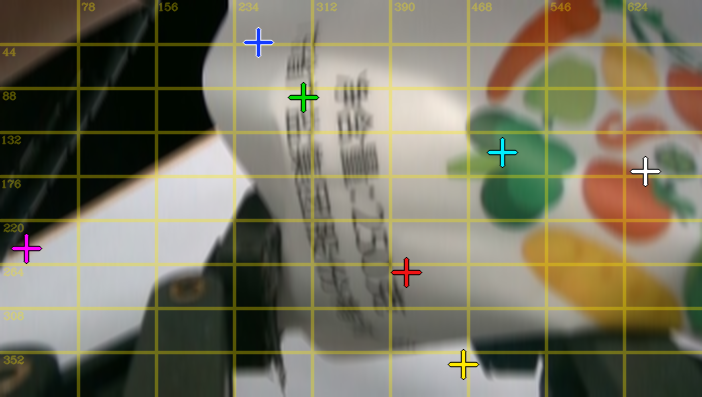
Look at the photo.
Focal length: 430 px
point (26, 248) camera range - 33.4 centimeters
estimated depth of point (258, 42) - 7.4 centimeters
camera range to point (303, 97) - 6.9 centimeters
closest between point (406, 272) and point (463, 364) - Point (406, 272)
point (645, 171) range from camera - 6.0 centimeters
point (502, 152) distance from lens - 6.2 centimeters
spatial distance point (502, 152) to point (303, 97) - 3.2 centimeters
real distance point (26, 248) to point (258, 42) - 36.7 centimeters
